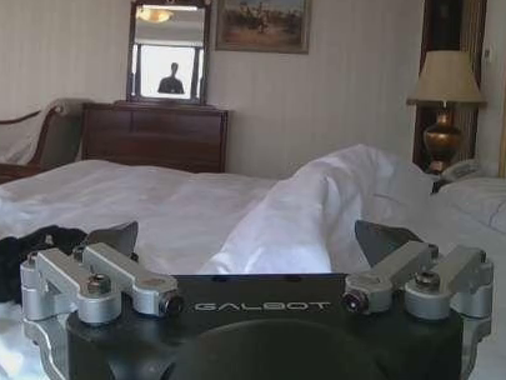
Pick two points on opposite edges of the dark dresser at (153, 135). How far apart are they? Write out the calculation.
True size ~ 111.6 cm
Edges: (82, 132), (225, 140)
Apparent size = sqrt((225 - 82)**2 + (140 - 132)**2) = 143 px
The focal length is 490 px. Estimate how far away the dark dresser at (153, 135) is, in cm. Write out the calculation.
Distance from the camera = focal length * true size / apparent size = 490 * 111.6 / 143 = 382.4 cm
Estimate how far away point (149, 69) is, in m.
4.233
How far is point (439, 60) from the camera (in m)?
2.790
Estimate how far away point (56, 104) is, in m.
3.616
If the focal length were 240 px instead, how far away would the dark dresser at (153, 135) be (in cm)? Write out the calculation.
Distance from the camera = focal length * true size / apparent size = 240 * 111.6 / 143 = 187.3 cm
